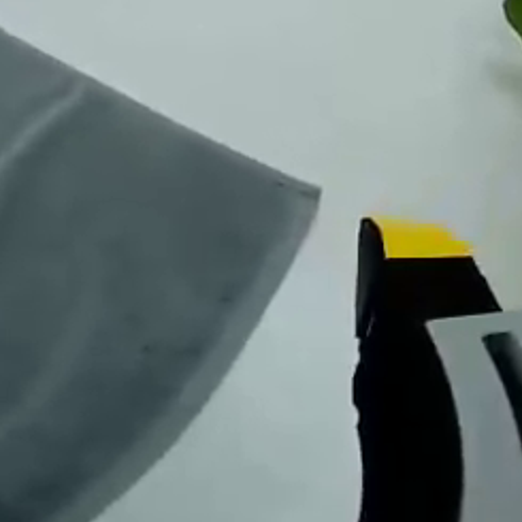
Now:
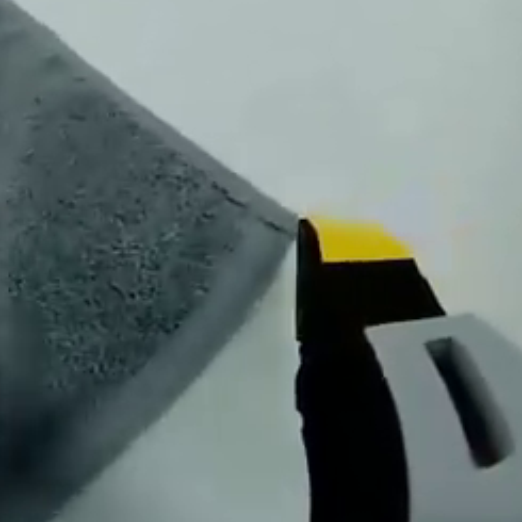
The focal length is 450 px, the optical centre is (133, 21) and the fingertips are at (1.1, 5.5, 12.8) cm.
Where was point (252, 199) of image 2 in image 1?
[287, 180]
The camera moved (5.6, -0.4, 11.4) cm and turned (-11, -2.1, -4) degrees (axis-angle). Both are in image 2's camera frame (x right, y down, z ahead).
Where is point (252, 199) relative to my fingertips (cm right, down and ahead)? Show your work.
In image 1: (287, 180)
Lens distortion: too large to triangulate
Depth by eye ≈ 14.3 cm
Right of the camera ≈ 4.1 cm
Down from the camera ≈ 6.1 cm
From the fingertips = (right, down, depth) - fingertips = (4.1, 6.1, 14.3) - (1.1, 5.5, 12.8) = (3.0, 0.6, 1.5) cm
Between the fingers? no
